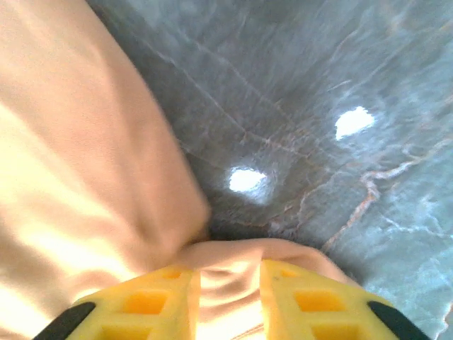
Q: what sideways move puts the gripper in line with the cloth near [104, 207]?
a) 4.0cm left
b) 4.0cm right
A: a
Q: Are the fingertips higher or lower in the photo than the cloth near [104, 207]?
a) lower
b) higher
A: a
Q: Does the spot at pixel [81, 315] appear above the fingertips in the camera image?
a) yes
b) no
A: b
